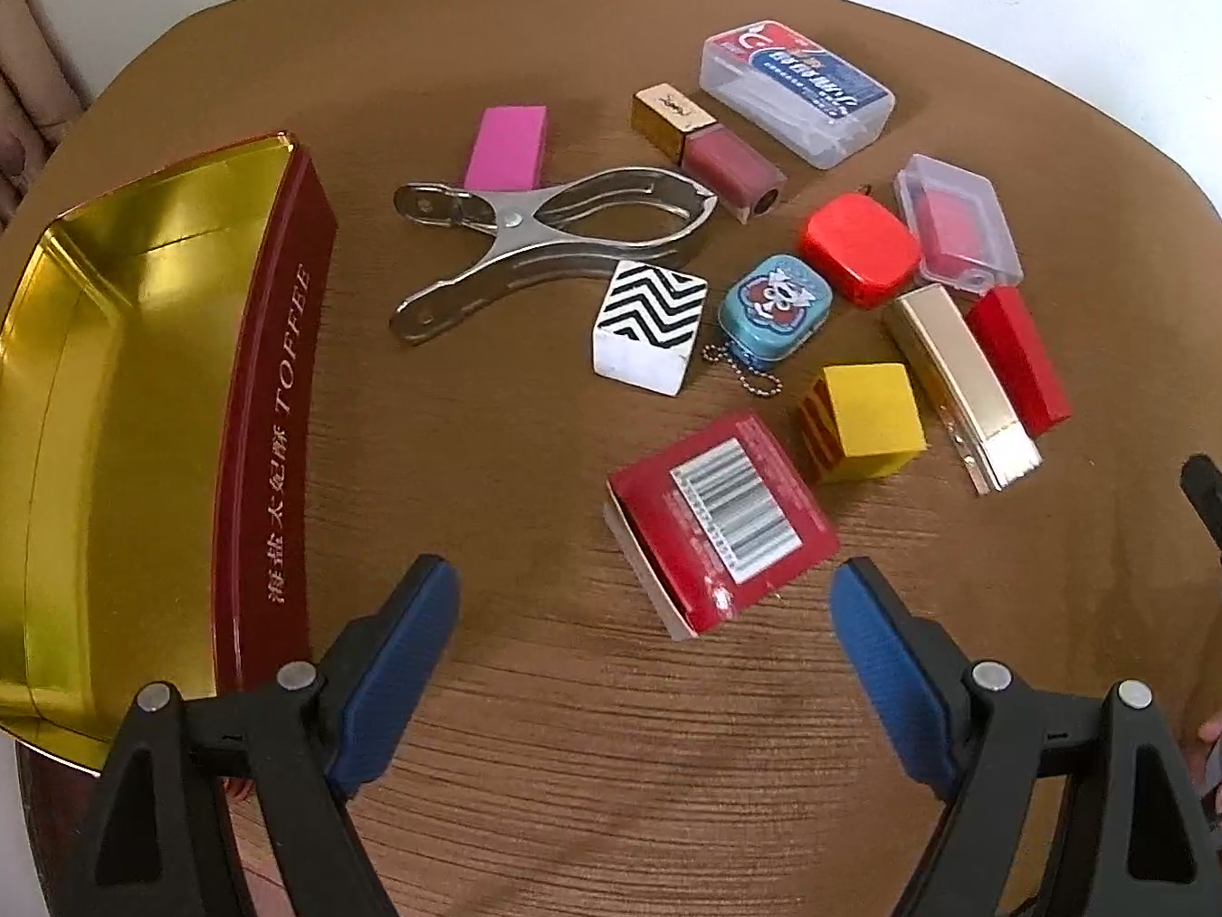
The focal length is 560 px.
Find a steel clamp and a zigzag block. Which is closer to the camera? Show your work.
Steel clamp: pixel (545, 233), depth: about 18.3 cm
Zigzag block: pixel (649, 328), depth: about 16.0 cm
Compare the depths: 16.0 < 18.3
Closer: zigzag block
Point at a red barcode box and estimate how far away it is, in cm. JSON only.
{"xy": [721, 509], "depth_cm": 13.3}
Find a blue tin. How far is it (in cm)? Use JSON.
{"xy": [776, 305], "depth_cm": 17.7}
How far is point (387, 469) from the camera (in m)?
0.17
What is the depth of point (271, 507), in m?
0.13
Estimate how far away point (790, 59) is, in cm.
22.4
